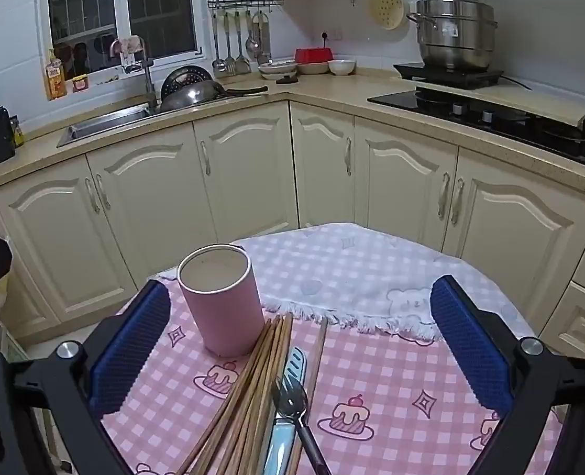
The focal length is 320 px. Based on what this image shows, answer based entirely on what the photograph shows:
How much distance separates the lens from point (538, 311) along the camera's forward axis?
0.674 metres

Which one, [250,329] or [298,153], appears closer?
[250,329]

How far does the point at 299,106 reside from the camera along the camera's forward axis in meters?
1.253

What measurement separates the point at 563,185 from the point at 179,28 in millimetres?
1863

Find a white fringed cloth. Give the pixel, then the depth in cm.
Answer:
[351, 275], 46.1 cm

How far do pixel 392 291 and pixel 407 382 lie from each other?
140 millimetres

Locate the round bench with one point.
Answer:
(545, 442)

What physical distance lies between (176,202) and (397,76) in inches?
47.62

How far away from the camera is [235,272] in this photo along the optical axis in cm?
36.9

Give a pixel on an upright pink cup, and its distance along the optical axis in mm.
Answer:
(223, 298), 311 mm

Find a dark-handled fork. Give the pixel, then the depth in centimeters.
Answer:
(300, 422), 28.6 centimeters

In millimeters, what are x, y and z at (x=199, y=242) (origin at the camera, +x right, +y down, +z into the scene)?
(-413, 30, 1402)

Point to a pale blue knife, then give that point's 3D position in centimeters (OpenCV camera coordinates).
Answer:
(278,453), at (-1.5, 20.6, 25.7)

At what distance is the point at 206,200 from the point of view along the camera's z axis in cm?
132.1

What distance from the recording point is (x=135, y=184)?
3.658 feet

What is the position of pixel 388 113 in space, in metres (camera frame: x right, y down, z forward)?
(0.285, -0.361, 0.877)

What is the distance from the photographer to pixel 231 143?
1260 millimetres

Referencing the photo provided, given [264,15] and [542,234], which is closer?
[542,234]

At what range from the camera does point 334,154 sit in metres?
1.194

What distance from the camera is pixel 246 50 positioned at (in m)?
1.615

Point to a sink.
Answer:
[105, 123]

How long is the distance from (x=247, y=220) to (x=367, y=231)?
1.014 meters

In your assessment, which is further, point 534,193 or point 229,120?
point 229,120
